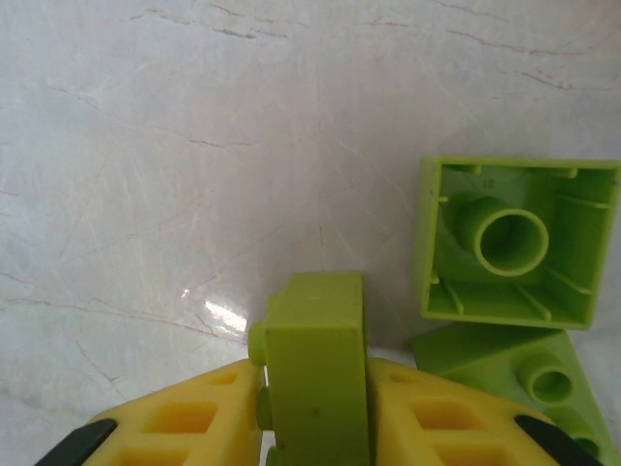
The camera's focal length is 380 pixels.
- Could you estimate how far the surface at x=457, y=192 is from the camera?
A) 182 millimetres
B) 44 millimetres
C) 90 millimetres
- C) 90 millimetres
- Could you estimate how far the surface at x=150, y=340 is from the camera?
A) 68 millimetres
B) 114 millimetres
- B) 114 millimetres
- Could you estimate how far the surface at x=494, y=49 is from the camera?
A) 25 millimetres
B) 84 millimetres
C) 152 millimetres
D) 46 millimetres
- B) 84 millimetres
- Could you estimate how far the surface at x=198, y=332 is from the camera?
A) 63 millimetres
B) 111 millimetres
- B) 111 millimetres
- Could you estimate how far the surface at x=215, y=282 is from the camera?
A) 218 millimetres
B) 106 millimetres
- B) 106 millimetres
- Could you estimate how far the surface at x=179, y=41 is from the camera?
A) 136 millimetres
B) 44 millimetres
C) 64 millimetres
D) 93 millimetres
- D) 93 millimetres
